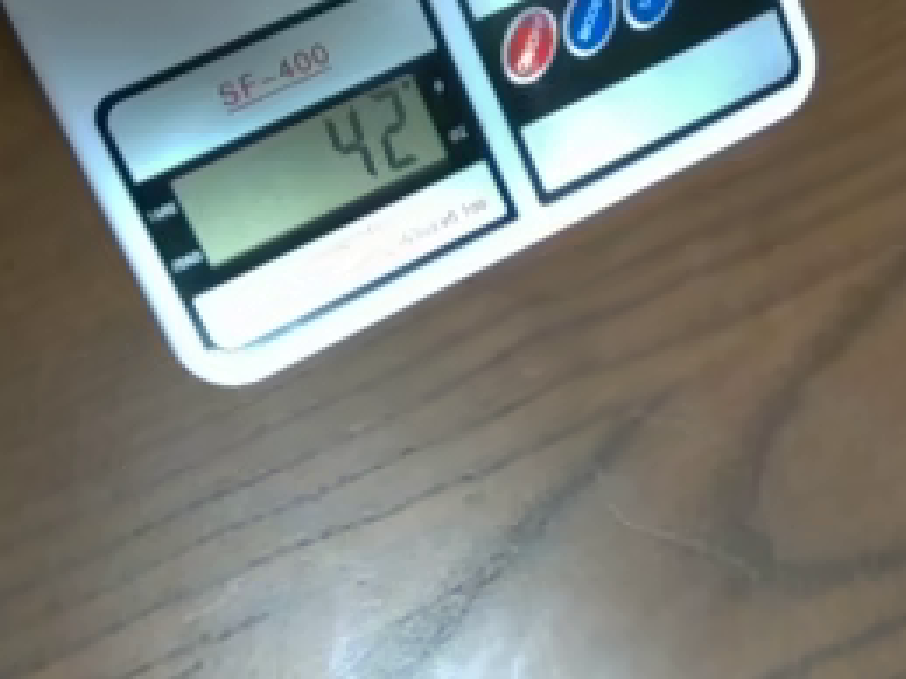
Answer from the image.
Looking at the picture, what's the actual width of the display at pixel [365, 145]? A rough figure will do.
~2 cm.
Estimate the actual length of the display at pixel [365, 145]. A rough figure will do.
~5 cm.
